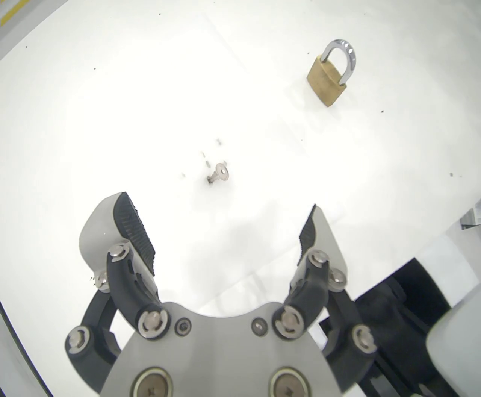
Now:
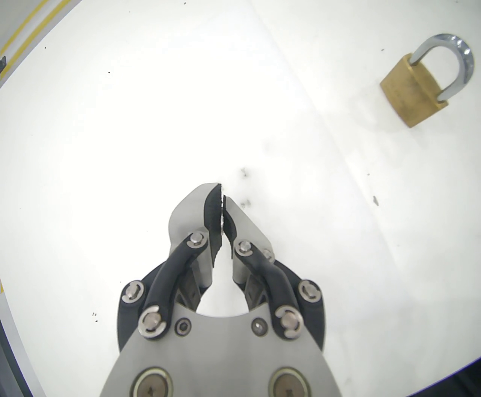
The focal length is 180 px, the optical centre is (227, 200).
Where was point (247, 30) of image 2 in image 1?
[210, 37]
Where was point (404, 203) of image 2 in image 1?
[327, 159]
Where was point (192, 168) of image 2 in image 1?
[173, 144]
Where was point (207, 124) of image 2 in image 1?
[183, 109]
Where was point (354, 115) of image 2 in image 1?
[290, 100]
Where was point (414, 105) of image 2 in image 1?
[326, 89]
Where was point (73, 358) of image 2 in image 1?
[69, 330]
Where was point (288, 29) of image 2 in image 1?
[240, 38]
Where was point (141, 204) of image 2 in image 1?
[131, 176]
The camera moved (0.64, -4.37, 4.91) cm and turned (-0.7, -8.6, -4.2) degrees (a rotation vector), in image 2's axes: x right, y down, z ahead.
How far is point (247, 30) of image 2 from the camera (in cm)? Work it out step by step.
In image 1: (210, 37)
Lens distortion: too large to triangulate
Estimated depth ≈ 16.8 cm
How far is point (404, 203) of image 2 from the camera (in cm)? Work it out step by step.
In image 1: (327, 159)
Lens distortion: too large to triangulate
Estimated depth ≈ 13.8 cm
